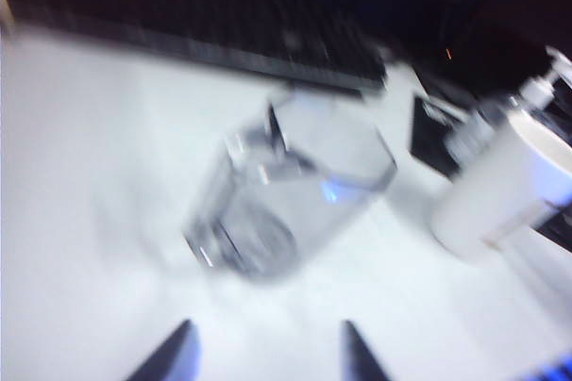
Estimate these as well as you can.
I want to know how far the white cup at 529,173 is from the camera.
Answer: The camera is 0.328 meters from the white cup at 529,173.
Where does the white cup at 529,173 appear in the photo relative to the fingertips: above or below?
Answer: In the photo, the white cup at 529,173 is above the fingertips.
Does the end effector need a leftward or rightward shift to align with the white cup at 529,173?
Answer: Going by the photo, right.
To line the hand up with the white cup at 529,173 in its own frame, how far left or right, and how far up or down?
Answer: Aligning the claw with the white cup at 529,173 in the gripper frame takes 0.175 meters to the right and 0.092 meters down.
